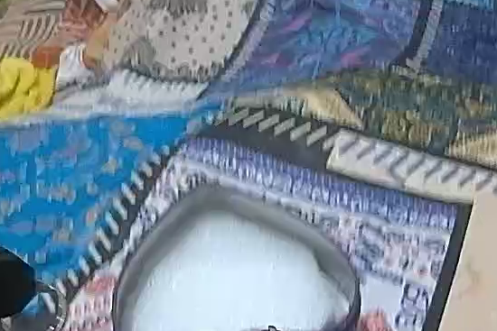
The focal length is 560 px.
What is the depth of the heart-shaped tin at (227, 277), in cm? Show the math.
Physical size ≈ 9.9 cm
Endpoints: (112, 305), (341, 250)
Size in pixels = √((341 − 112)² + (305 − 250)²) = 236 px
Distance from the camera = focal length × physical size / size in pixels = 560 × 9.9 / 236 = 23.5 cm
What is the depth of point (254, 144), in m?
0.328
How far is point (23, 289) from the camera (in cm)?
15.5
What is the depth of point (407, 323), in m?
0.245
